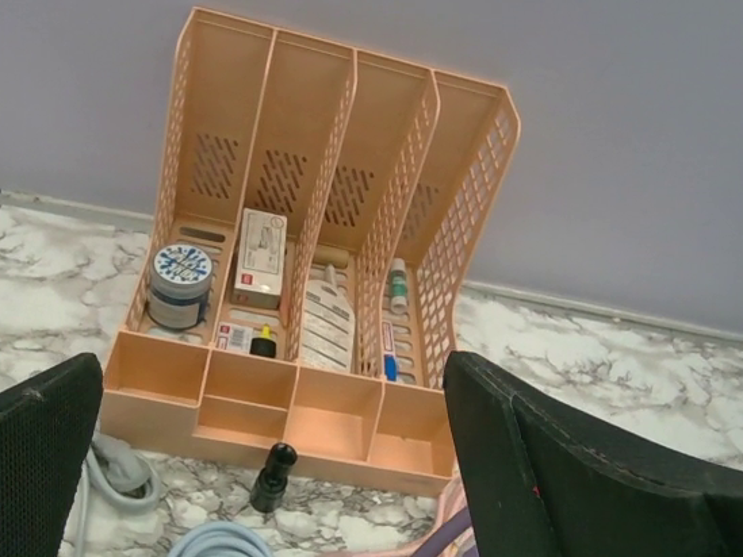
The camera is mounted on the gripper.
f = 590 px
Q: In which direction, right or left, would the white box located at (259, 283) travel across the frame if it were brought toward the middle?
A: Right
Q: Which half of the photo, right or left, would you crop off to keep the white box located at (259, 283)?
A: Right
